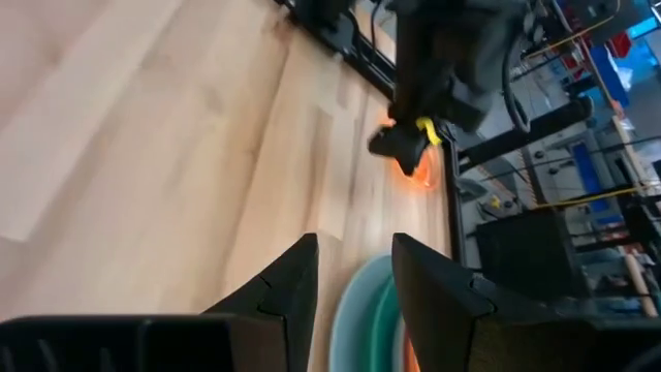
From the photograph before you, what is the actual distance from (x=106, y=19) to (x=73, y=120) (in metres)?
0.11

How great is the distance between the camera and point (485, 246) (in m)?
2.43

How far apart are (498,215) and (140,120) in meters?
3.25

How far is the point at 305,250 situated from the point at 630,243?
3063mm

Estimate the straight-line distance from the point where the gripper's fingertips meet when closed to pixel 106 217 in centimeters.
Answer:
22.9

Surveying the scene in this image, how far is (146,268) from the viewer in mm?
259

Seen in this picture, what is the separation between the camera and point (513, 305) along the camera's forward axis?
0.203 ft

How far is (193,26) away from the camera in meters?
0.36

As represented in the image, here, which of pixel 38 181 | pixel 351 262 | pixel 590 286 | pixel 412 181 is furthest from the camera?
pixel 590 286

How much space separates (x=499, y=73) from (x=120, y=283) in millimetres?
360

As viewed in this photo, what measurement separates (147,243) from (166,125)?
111 millimetres

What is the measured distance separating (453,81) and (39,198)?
37.3cm

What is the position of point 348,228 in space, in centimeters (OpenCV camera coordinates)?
(2.6, 5.2, 42.8)

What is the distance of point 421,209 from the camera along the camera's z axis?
56.5 cm

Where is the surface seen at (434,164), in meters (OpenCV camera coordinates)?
(0.205, -0.046, 0.647)

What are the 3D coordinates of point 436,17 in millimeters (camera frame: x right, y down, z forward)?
(100, -159, 308)

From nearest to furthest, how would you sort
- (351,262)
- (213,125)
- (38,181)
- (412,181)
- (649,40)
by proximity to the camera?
(38,181), (213,125), (351,262), (412,181), (649,40)

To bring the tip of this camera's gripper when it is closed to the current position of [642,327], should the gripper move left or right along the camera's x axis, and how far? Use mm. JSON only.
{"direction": "right", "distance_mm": 23}

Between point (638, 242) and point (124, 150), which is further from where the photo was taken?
point (638, 242)

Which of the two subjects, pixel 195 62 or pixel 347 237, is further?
pixel 347 237

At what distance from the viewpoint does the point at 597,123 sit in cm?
421.3

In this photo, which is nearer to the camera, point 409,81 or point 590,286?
point 409,81

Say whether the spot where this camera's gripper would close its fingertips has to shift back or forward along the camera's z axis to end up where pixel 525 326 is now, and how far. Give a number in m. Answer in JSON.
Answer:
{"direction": "back", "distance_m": 0.061}

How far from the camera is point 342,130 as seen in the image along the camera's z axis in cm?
48.5

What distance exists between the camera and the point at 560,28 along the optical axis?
366.7cm

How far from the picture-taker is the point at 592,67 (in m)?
4.41

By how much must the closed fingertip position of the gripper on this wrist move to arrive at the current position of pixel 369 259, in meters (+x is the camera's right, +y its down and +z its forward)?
(0.040, 0.070, 0.306)
